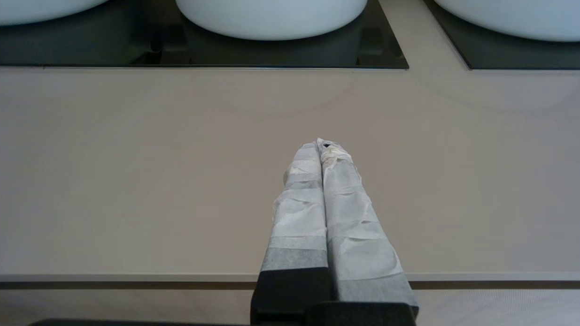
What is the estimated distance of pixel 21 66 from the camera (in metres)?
0.385

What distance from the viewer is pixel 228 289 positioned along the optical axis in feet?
0.702

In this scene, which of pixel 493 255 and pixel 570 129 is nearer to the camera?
pixel 493 255

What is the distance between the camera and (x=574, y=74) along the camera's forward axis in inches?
14.46

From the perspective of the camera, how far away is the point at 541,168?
27.8cm

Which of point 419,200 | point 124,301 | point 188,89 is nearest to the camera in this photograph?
point 124,301

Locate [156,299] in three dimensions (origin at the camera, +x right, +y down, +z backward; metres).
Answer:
(-0.097, 0.099, -0.218)

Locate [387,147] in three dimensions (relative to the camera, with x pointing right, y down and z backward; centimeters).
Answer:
(9.6, -1.6, -29.6)

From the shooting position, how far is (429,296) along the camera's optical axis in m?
0.216

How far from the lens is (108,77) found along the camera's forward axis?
14.61 inches

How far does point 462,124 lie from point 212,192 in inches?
10.40

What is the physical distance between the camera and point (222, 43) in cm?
41.6

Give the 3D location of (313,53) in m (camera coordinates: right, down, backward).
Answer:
(0.030, -0.144, -0.398)

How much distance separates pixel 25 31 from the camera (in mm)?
439

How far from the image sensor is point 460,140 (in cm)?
30.2

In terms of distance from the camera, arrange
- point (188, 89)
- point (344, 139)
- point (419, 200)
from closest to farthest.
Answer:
point (419, 200) → point (344, 139) → point (188, 89)

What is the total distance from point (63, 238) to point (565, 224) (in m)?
0.405

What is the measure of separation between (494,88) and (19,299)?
1.631 feet

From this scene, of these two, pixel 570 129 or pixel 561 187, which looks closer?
pixel 561 187

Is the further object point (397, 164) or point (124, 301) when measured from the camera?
point (397, 164)

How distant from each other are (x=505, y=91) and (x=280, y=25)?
28.5 centimetres

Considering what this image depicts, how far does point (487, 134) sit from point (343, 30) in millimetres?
245

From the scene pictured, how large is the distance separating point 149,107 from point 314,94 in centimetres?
18.5
